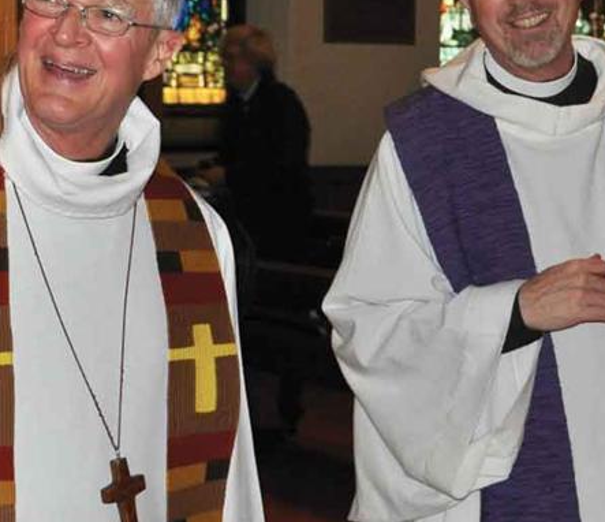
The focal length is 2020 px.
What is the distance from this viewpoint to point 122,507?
241 cm

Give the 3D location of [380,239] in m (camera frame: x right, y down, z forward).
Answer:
(0.13, -0.03, 3.35)

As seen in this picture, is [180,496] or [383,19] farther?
[383,19]

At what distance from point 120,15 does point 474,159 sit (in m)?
1.09

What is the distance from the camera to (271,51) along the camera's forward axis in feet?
30.6

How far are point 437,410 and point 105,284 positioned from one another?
0.87m

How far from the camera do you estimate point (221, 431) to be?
2.63m

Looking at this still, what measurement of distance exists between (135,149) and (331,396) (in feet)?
26.3

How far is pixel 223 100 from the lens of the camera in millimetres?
13421

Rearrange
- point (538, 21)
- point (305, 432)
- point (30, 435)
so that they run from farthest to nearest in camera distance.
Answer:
point (305, 432) > point (538, 21) > point (30, 435)

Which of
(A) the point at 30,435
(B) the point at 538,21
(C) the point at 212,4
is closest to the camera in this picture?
(A) the point at 30,435

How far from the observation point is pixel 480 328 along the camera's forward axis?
3154 millimetres

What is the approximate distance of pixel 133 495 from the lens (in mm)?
2427

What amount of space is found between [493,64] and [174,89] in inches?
391

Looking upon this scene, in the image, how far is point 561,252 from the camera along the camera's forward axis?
10.9ft

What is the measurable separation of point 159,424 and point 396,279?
88 centimetres

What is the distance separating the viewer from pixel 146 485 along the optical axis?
2488mm

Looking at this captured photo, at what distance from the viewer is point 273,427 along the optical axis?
9159 millimetres

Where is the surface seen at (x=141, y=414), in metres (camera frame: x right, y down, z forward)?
(-0.20, 0.19, 2.50)

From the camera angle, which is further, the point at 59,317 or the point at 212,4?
the point at 212,4

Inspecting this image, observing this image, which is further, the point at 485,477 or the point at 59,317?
the point at 485,477

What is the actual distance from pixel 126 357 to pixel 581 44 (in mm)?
1293

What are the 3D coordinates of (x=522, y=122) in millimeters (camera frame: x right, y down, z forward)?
(359, -226, 3337)
